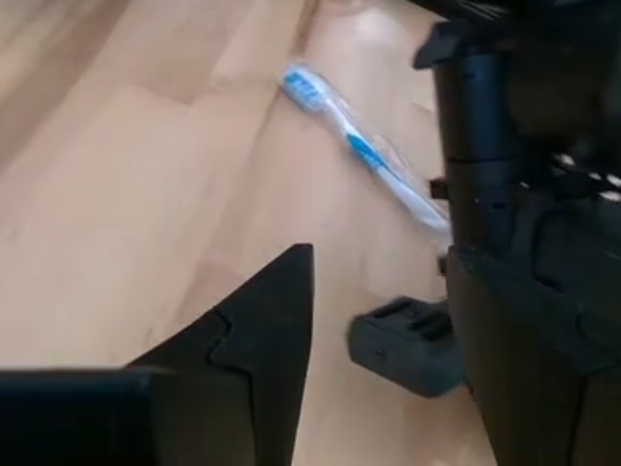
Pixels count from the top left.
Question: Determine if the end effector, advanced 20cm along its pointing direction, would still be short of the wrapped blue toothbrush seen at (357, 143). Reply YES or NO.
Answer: YES

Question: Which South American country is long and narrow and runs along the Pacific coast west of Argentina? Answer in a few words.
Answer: Chile

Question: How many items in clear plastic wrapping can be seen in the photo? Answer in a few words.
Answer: Just one item.

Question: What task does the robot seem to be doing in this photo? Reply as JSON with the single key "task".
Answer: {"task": "reaching to pick up a toothbrush"}

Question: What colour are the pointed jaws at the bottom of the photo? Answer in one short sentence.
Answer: The jaws are black.

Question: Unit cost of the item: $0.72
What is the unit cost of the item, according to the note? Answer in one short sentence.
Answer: The unit cost is $0.72.

